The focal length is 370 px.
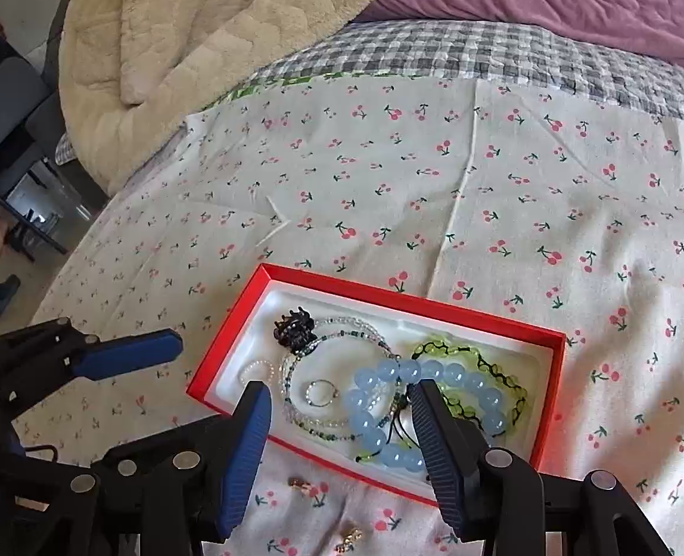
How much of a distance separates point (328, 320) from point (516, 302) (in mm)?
120

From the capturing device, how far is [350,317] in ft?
0.666

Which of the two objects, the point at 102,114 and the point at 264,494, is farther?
the point at 102,114

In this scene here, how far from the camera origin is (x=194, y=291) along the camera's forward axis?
29.2 cm

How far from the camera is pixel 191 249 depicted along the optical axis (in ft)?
1.069

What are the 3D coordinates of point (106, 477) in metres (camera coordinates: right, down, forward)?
(-0.057, 0.047, 0.065)

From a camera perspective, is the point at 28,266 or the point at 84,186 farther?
the point at 28,266

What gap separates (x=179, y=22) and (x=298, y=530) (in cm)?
76.2

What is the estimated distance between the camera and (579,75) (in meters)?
0.283

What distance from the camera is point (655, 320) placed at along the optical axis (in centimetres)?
17.3

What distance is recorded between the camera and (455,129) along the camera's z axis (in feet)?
1.022

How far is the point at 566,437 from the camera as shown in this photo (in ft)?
0.532

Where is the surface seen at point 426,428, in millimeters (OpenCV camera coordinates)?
(24, 43, 97)

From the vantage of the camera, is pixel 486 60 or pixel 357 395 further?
pixel 486 60

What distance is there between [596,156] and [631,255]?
4.36 inches

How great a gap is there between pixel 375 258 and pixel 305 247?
0.185 feet

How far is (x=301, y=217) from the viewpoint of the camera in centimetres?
30.9
